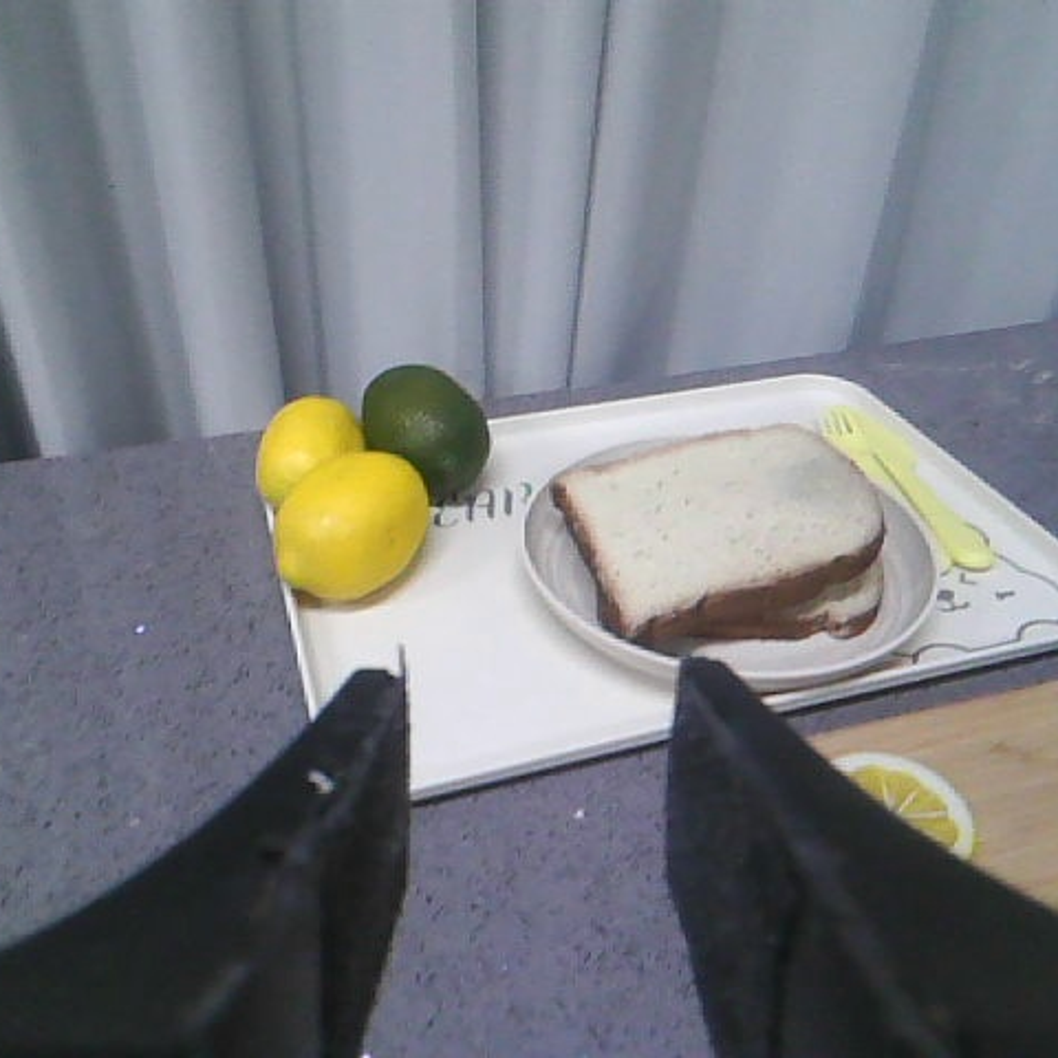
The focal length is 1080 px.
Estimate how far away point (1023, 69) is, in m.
0.742
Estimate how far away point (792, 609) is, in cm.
47.7
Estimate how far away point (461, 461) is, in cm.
56.7
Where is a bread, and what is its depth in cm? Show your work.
Position in the image: (735, 534)
Opposite edges: (576, 542), (882, 527)
Size in pixels = sqrt((882 - 576)^2 + (542 - 527)^2) = 306 px
Physical size ≈ 13.4 cm
Depth = focal length * physical size / size in pixels = 1080 * 13.4 / 306 = 47.3 cm
